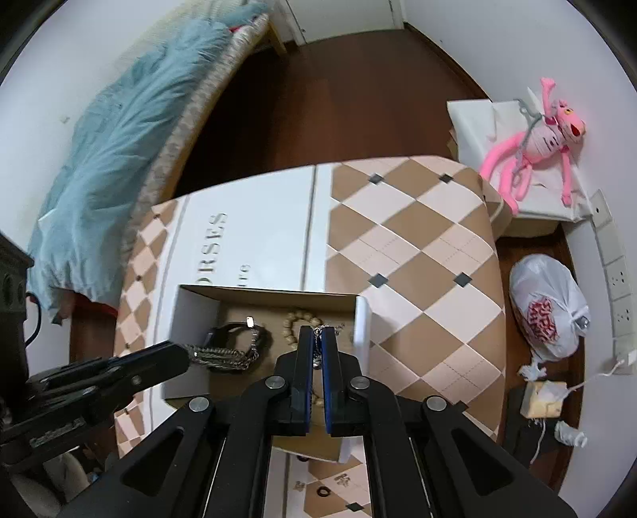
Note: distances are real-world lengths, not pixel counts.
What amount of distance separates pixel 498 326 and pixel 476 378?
0.169ft

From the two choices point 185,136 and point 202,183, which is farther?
point 202,183

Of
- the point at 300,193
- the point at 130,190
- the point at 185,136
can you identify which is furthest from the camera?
the point at 185,136

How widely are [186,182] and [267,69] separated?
44.68 inches

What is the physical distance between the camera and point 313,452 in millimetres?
140

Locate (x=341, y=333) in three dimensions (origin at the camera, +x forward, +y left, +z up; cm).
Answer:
(22.3, -2.3, -5.8)

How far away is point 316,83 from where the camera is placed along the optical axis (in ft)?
3.625

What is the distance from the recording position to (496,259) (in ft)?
0.656

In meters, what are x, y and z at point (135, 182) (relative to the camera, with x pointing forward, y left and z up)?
(0.420, 0.413, 0.201)

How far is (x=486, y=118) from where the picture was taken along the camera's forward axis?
49.4 centimetres

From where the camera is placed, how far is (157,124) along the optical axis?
44.0 cm

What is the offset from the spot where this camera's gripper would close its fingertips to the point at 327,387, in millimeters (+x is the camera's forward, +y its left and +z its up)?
(-51, -2, -4)

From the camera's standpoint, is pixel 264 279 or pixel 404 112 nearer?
pixel 264 279

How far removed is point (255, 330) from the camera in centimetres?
23.7

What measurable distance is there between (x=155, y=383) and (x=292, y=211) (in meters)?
0.233

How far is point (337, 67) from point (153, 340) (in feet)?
5.340

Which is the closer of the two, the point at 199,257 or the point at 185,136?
the point at 199,257

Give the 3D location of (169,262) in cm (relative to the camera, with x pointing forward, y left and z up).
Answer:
(32.8, 22.6, 1.3)

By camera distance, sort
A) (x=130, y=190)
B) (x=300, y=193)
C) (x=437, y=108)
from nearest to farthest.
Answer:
(x=300, y=193)
(x=130, y=190)
(x=437, y=108)

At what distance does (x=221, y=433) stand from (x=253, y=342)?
169 mm

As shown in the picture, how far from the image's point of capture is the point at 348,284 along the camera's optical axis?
238 millimetres

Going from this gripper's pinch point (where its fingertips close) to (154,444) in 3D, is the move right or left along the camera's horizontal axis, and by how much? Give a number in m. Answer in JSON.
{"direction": "left", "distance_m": 0.046}

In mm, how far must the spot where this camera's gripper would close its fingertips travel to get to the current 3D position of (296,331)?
111

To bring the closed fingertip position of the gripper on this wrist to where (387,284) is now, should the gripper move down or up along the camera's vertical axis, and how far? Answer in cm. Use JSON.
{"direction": "up", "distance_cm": 2.4}

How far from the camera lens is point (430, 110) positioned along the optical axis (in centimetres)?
82.6

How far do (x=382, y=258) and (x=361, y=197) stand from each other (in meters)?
0.077

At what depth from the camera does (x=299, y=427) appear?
0.064 meters
